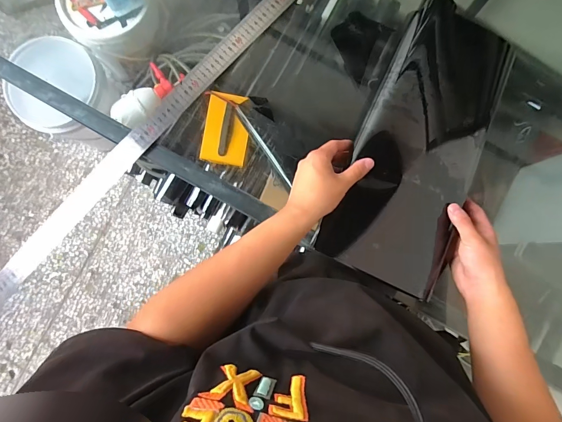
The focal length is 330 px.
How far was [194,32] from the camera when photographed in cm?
117.7

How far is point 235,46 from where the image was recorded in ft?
1.757

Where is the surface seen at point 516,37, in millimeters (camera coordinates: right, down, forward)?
(713, -525, 1015)

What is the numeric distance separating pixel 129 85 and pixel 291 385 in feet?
4.377

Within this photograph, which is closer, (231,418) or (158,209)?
(231,418)

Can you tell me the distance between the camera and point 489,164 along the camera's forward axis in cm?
122.5

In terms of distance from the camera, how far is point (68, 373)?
0.873ft

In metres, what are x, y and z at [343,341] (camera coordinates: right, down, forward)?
(0.052, 0.110, 0.282)

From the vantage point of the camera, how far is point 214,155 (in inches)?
41.05

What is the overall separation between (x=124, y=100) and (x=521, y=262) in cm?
126.9

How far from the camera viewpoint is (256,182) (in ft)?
3.607

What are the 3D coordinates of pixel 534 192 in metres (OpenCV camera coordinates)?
(0.754, -0.056, 0.995)

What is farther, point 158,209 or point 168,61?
point 158,209

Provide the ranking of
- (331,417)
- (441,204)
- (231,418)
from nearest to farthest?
(231,418)
(331,417)
(441,204)

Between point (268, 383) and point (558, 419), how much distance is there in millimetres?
317

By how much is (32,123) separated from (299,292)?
1.133 meters

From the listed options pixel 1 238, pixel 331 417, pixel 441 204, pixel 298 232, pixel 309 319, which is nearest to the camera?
pixel 331 417

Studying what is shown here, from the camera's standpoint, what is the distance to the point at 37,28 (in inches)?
54.29

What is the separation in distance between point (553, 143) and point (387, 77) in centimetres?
140.9

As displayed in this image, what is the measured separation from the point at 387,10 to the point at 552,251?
88.9cm

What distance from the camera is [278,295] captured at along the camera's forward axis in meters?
0.376

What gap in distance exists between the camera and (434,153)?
446 mm
